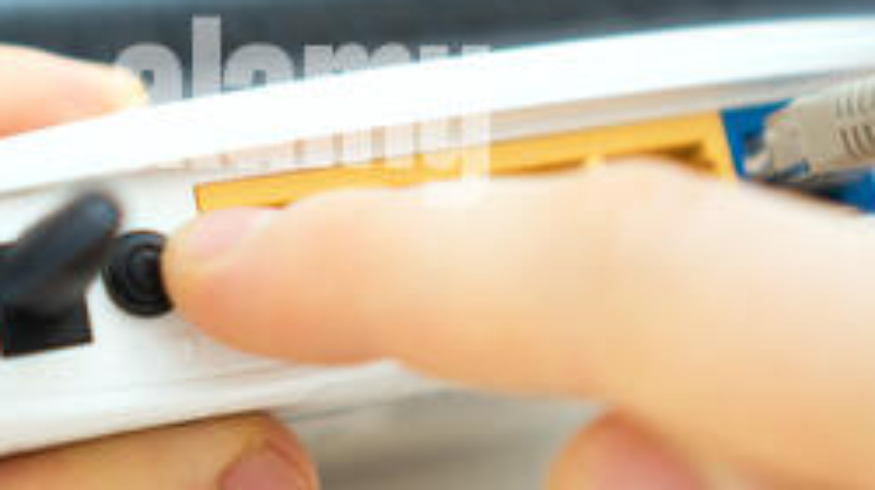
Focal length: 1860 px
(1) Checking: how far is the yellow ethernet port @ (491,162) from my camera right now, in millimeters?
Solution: 193 mm
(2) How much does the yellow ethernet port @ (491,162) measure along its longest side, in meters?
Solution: 0.056 m
